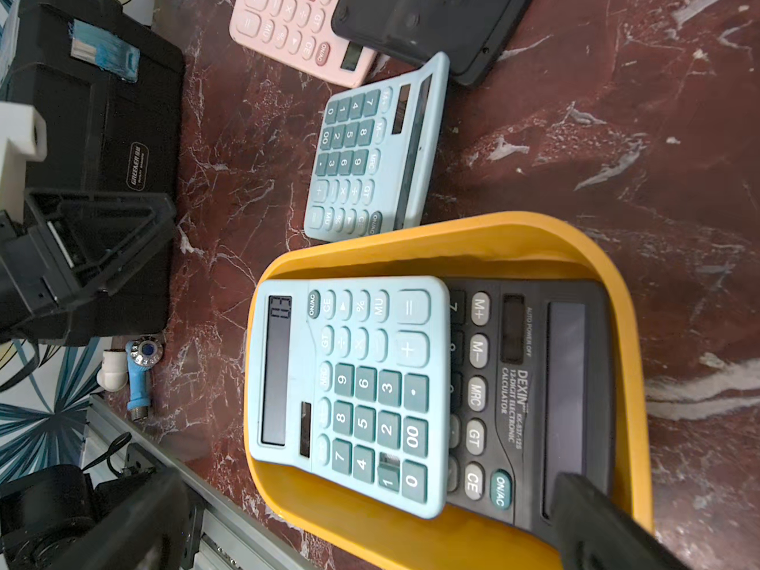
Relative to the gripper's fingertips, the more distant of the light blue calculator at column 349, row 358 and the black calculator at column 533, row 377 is the light blue calculator.
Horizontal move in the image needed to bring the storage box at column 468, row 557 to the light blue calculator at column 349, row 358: left.
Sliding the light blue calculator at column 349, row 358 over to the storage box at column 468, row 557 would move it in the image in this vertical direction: down.
